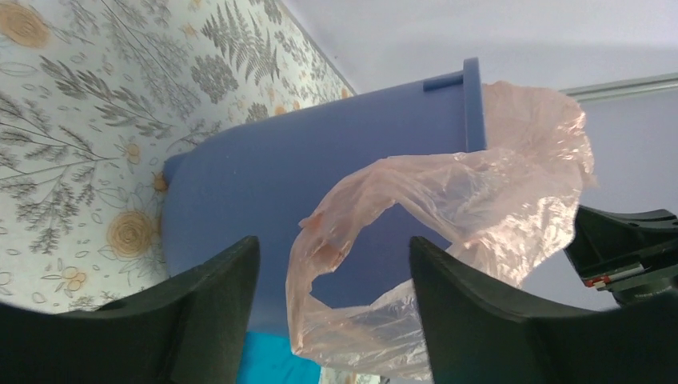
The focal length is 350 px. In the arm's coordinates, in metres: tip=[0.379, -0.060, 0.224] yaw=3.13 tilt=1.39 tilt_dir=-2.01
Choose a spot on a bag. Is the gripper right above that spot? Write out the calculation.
Bag: at (495, 196)
Where the gripper would land: (50, 251)
Offset right in the picture ≈ 0.023 m
Offset up in the picture ≈ 0.018 m
Picture right, in the arm's axes = (cos(yaw), sin(yaw)) = (cos(3.13), sin(3.13)) = (-1.000, 0.012)
Picture up, in the arm's axes = (-sin(yaw), cos(yaw)) = (-0.012, -1.000)
Move = offset right · picture right + offset up · picture up = 0.023 · (-1.000, 0.012) + 0.018 · (-0.012, -1.000) = (-0.023, -0.018) m
New position = tip + move = (0.379, -0.060) + (-0.023, -0.018) = (0.356, -0.078) m
Distance to move = √((-0.023)² + (-0.018)²) = 0.029 m
Lined up (within 0.02 m)? 0.029 ≥ 0.02, so no
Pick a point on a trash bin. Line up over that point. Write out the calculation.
Trash bin: at (250, 182)
Where the gripper would land: (50, 251)
Offset right in the picture ≈ 0.056 m
Offset up in the picture ≈ 0.051 m
Picture right, in the arm's axes = (cos(yaw), sin(yaw)) = (cos(3.13), sin(3.13)) = (-1.000, 0.012)
Picture up, in the arm's axes = (-sin(yaw), cos(yaw)) = (-0.012, -1.000)
Move = offset right · picture right + offset up · picture up = 0.056 · (-1.000, 0.012) + 0.051 · (-0.012, -1.000) = (-0.057, -0.050) m
New position = tip + move = (0.379, -0.060) + (-0.057, -0.050) = (0.322, -0.110) m
Distance to move = √((-0.057)² + (-0.050)²) = 0.076 m
Lined up to begin with (within 0.02 m)? 0.076 ≥ 0.02, so no
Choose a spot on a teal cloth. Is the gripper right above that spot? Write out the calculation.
Teal cloth: at (269, 363)
Where the gripper would land: (50, 251)
Offset right in the picture ≈ 0.239 m
Offset up in the picture ≈ -0.115 m
Picture right, in the arm's axes = (cos(yaw), sin(yaw)) = (cos(3.13), sin(3.13)) = (-1.000, 0.012)
Picture up, in the arm's axes = (-sin(yaw), cos(yaw)) = (-0.012, -1.000)
Move = offset right · picture right + offset up · picture up = 0.239 · (-1.000, 0.012) + (-0.115) · (-0.012, -1.000) = (-0.238, 0.118) m
New position = tip + move = (0.379, -0.060) + (-0.238, 0.118) = (0.141, 0.058) m
Distance to move = √((-0.238)² + 0.118²) = 0.266 m
Lined up (within 0.02 m)? 0.266 ≥ 0.02, so no
